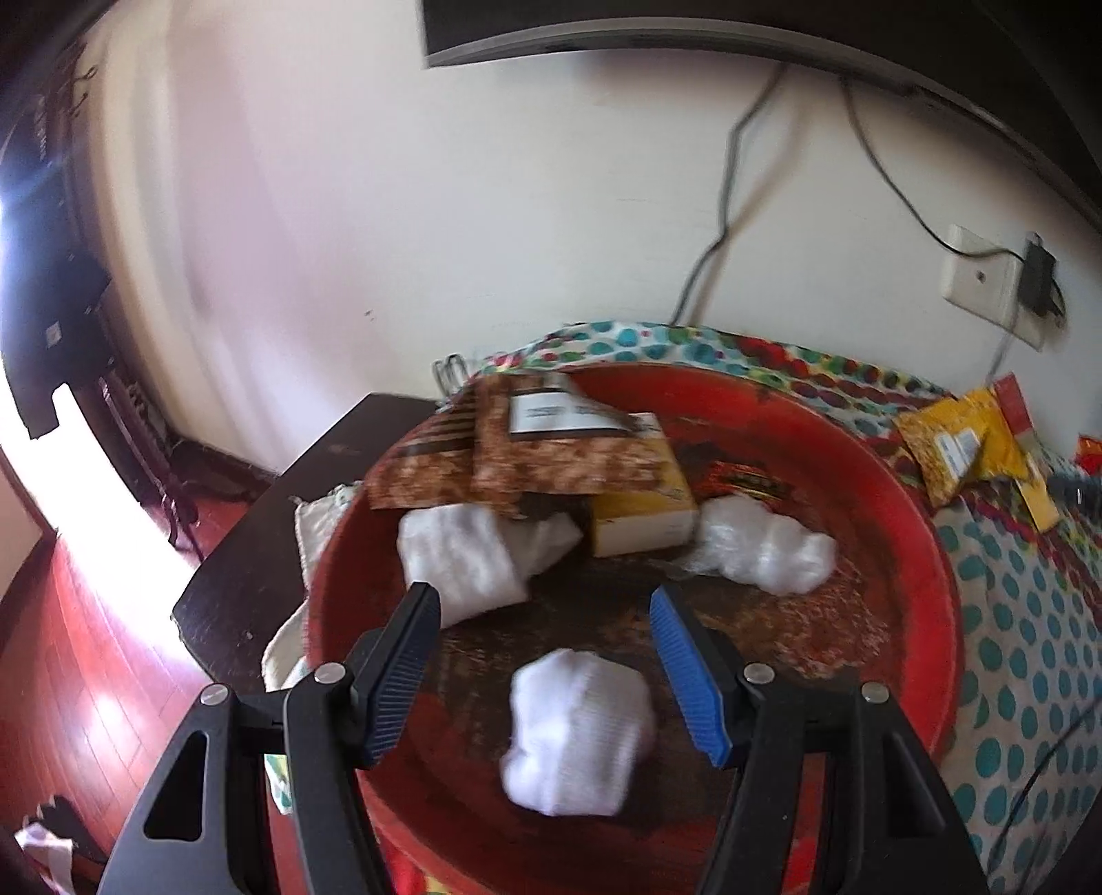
Am I right that the brown snack packet seen at (541, 436) is wider than 5 cm? Answer yes or no.
yes

What depth does the camera see the white cloth seen at (583, 716) at, in cm? Number only.
11.6

